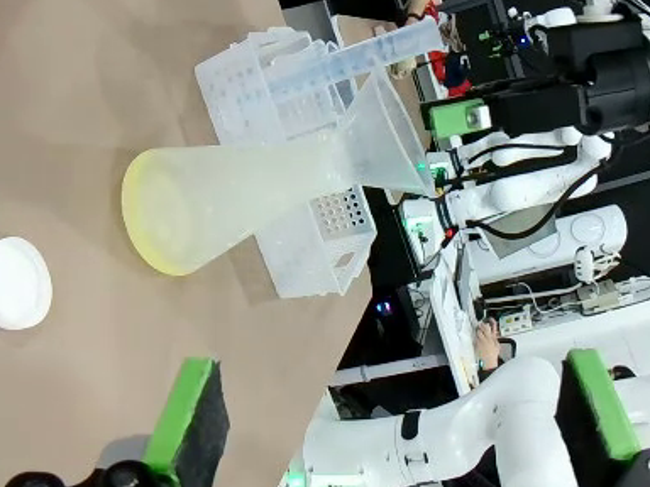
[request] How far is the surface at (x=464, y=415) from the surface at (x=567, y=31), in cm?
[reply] about 60.2 centimetres
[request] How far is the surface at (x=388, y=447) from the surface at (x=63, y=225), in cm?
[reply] about 62.1 centimetres
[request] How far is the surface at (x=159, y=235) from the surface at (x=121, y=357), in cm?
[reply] about 9.5 centimetres
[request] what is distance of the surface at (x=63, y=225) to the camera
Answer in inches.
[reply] about 15.2 inches
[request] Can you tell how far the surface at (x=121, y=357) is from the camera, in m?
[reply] about 0.410 metres
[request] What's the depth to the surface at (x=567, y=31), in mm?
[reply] about 409 millimetres
